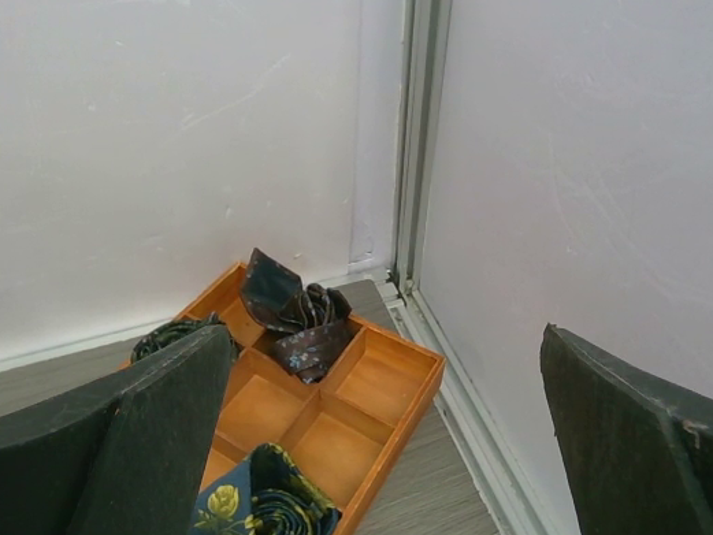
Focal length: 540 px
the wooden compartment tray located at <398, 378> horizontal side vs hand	Right
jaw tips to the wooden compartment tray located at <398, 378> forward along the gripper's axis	18.9 cm
